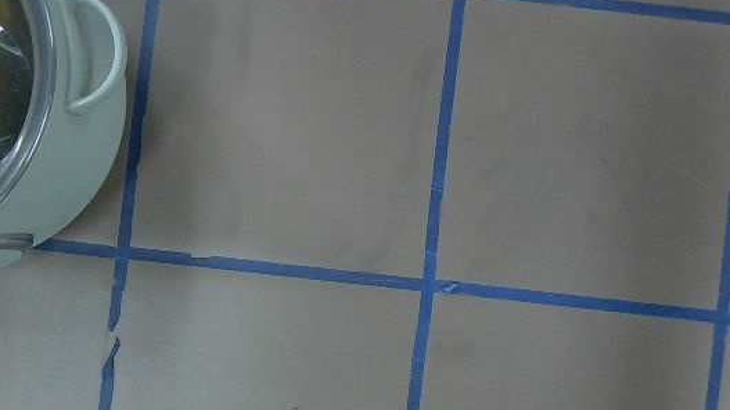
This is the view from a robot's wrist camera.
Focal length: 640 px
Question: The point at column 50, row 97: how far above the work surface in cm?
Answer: 13.5 centimeters

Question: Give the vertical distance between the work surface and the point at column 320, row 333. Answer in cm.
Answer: 0.0 centimeters

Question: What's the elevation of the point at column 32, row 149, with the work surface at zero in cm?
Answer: 13.5 centimeters

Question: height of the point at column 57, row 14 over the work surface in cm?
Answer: 13.0 centimeters

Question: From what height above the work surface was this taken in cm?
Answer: 50.9 centimeters

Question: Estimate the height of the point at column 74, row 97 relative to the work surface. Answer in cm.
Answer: 11.8 centimeters

